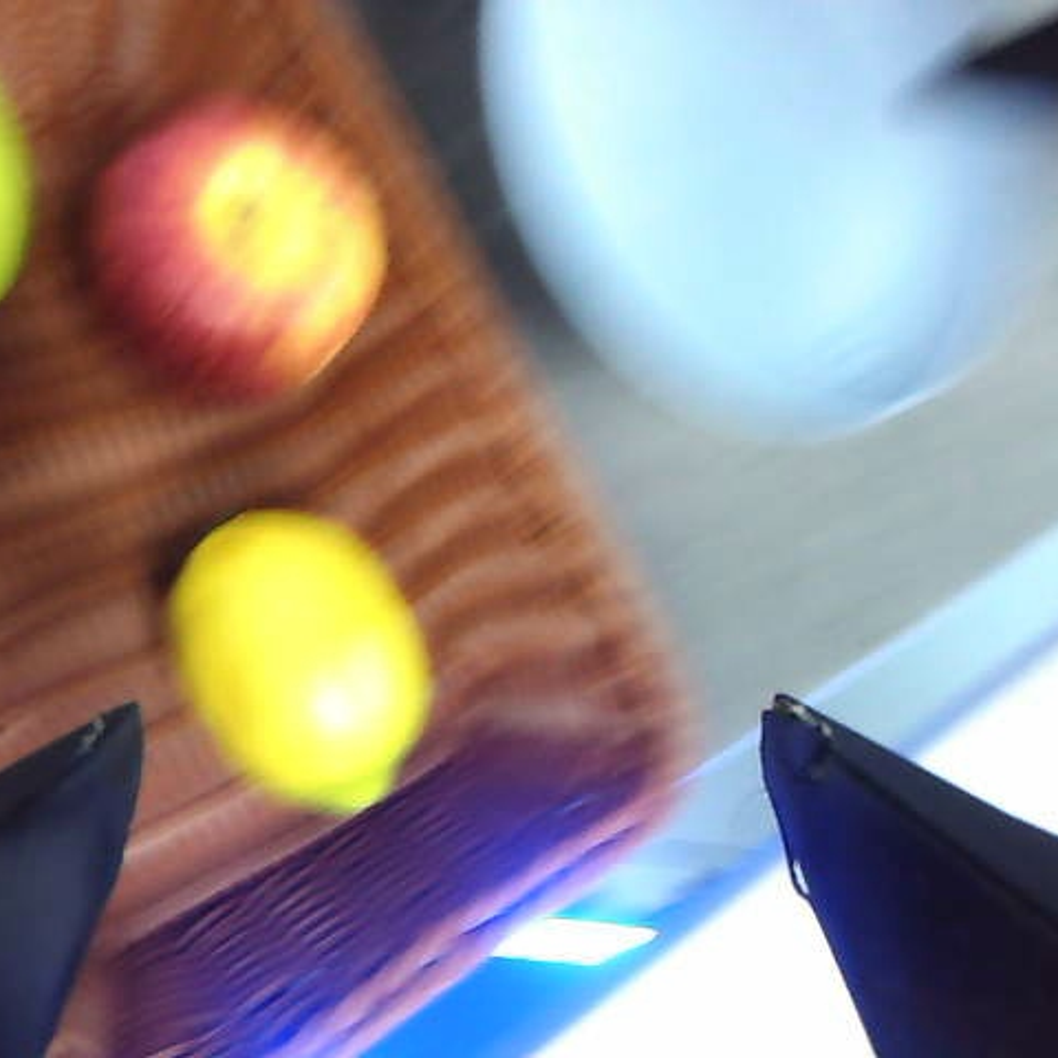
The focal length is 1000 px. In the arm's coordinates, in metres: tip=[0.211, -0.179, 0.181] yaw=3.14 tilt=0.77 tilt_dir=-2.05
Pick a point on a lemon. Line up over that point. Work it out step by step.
Lemon: pixel (298, 657)
Where the gripper would land: (260, 786)
Error right in the picture ~ 0.004 m
Error up in the picture ~ 0.028 m
Picture right, in the arm's axes = (cos(yaw), sin(yaw)) = (cos(3.14), sin(3.14)) = (-1.000, 0.002)
Picture up, in the arm's axes = (-sin(yaw), cos(yaw)) = (-0.002, -1.000)
Move = error right * picture right + error up * picture up = 0.004 * (-1.000, 0.002) + 0.028 * (-0.002, -1.000) = (-0.004, -0.028) m
Goal = tip + move = (0.211, -0.179) + (-0.004, -0.028) = (0.207, -0.207) m
Length of the move = sqrt((-0.004)**2 + (-0.028)**2) = 0.028 m
Lined up to begin with (within 0.02 m)? 0.028 >= 0.02, so no
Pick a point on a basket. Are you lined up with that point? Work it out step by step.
Basket: pixel (463, 554)
Where the gripper would land: (260, 786)
Error right in the picture ~ 0.066 m
Error up in the picture ~ 0.072 m
Picture right, in the arm's axes = (cos(yaw), sin(yaw)) = (cos(3.14), sin(3.14)) = (-1.000, 0.002)
Picture up, in the arm's axes = (-sin(yaw), cos(yaw)) = (-0.002, -1.000)
Move = error right * picture right + error up * picture up = 0.066 * (-1.000, 0.002) + 0.072 * (-0.002, -1.000) = (-0.066, -0.072) m
Goal = tip + move = (0.211, -0.179) + (-0.066, -0.072) = (0.145, -0.251) m
Length of the move = sqrt((-0.066)**2 + (-0.072)**2) = 0.098 m
Lined up (within 0.02 m)? 0.098 >= 0.02, so no
